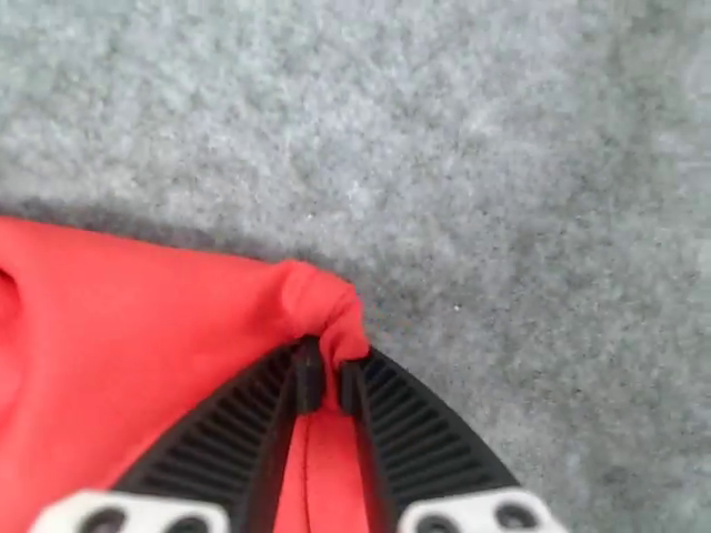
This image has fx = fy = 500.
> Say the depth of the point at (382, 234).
0.115 meters
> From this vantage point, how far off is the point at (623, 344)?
0.127 meters
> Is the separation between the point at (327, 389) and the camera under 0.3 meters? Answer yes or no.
Yes
